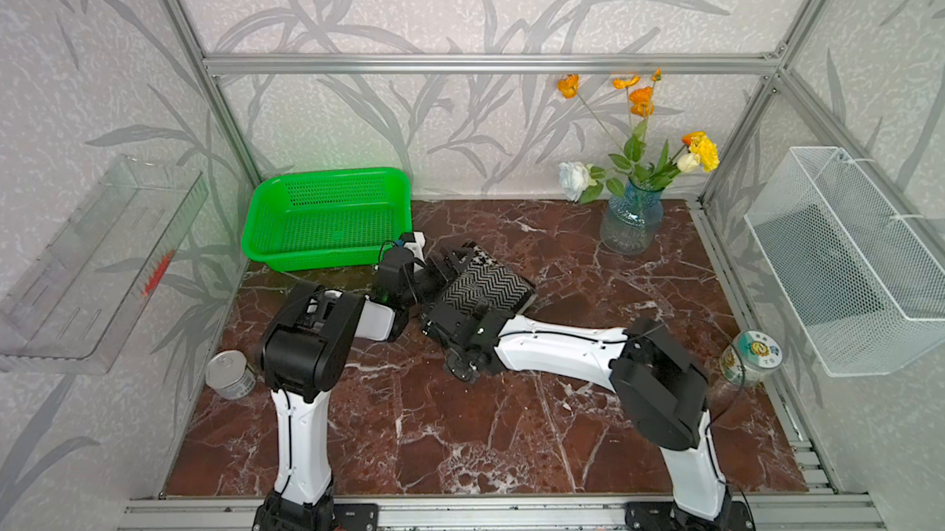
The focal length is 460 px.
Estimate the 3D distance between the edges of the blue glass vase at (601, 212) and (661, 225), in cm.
13.1
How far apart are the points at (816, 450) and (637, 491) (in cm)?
37.4
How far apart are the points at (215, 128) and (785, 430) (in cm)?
132.8
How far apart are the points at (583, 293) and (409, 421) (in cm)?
46.7
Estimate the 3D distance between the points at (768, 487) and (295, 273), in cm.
102.3
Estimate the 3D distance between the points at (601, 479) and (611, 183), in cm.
54.6
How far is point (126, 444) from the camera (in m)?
0.78
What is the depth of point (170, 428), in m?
0.89
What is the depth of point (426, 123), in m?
1.10
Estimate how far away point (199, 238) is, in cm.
99.0
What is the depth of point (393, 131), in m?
1.12
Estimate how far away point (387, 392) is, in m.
0.90
